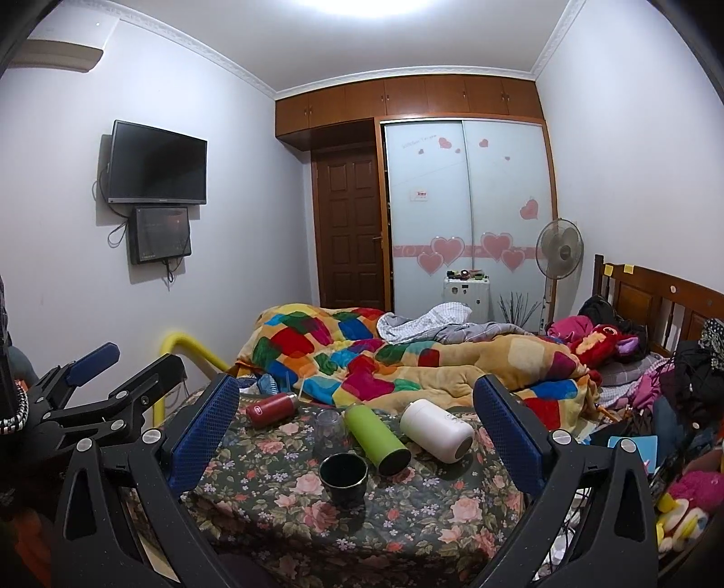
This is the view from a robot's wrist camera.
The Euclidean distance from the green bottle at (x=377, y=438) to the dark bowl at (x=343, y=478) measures 0.10 m.
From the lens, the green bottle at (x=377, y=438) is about 0.46 m away.
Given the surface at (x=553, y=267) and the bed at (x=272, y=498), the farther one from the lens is the surface at (x=553, y=267).
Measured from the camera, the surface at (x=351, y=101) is 2.11 m away.
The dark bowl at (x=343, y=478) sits 0.38 m from the camera.
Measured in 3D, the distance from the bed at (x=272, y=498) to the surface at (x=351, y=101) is 2.78 m.
